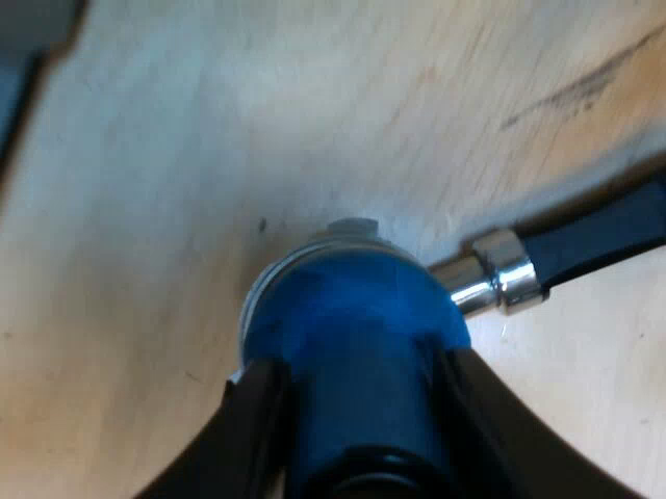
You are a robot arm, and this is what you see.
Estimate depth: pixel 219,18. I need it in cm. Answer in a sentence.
The z-distance from the camera to pixel 219,18 is 20.2cm.

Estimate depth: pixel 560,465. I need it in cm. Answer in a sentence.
The z-distance from the camera to pixel 560,465 is 7.8cm.

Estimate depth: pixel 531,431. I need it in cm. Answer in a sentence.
The z-distance from the camera to pixel 531,431 is 8.6cm.

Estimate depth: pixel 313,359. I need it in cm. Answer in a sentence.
The z-distance from the camera to pixel 313,359 is 11.0cm.

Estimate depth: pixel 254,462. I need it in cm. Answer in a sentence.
The z-distance from the camera to pixel 254,462 is 8.6cm.

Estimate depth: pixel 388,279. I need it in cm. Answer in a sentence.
The z-distance from the camera to pixel 388,279 is 12.6cm.

